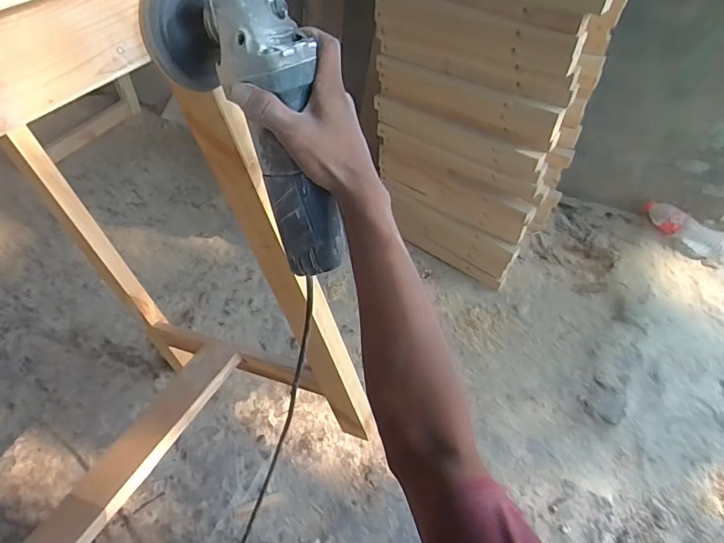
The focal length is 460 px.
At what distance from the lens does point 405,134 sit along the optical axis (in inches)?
47.11

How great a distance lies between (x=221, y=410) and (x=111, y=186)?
102.8cm

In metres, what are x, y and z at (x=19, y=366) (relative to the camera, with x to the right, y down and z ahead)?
(-0.859, 0.240, 1.085)

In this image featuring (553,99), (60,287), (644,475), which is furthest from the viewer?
(60,287)

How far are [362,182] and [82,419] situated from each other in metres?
0.972

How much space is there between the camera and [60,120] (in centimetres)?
176.2

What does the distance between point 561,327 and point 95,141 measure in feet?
5.860

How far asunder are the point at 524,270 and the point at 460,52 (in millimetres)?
636

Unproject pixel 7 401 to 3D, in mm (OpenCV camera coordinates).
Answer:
(-837, 308, 1020)

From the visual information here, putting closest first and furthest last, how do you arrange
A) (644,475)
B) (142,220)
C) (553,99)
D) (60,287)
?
1. (553,99)
2. (644,475)
3. (60,287)
4. (142,220)

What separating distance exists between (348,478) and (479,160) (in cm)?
76.4

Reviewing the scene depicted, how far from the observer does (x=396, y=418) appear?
0.394m

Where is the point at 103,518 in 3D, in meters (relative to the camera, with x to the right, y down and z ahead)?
(-0.374, 0.356, 0.630)

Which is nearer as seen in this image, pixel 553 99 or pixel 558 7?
pixel 558 7

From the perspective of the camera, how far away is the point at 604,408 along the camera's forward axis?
108.8cm

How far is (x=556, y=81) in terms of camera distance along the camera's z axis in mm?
883

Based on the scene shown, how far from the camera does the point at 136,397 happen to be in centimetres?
103.2

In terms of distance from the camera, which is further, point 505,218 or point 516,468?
point 505,218

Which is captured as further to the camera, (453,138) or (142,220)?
(142,220)

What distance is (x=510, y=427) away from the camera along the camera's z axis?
1053 mm

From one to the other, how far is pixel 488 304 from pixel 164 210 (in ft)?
3.574

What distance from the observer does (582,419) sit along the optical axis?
108.1 cm

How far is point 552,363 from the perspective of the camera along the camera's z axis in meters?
1.164
